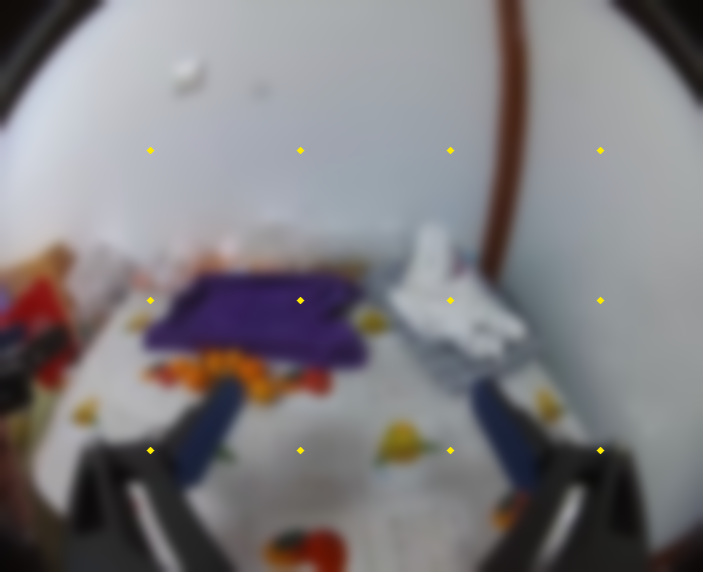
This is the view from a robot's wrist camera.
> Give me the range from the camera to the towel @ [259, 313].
19.4 in.
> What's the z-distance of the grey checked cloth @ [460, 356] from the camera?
15.4 in.
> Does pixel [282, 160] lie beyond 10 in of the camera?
Yes.
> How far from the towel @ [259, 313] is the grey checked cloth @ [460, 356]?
14.3 in.
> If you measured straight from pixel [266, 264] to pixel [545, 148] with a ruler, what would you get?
27.0 in.
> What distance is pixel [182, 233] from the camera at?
21.7 in.
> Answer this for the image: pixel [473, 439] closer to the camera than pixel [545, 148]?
Yes.
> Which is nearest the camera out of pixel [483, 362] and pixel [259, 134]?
Pixel [483, 362].
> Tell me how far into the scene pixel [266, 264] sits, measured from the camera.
22.6 in.
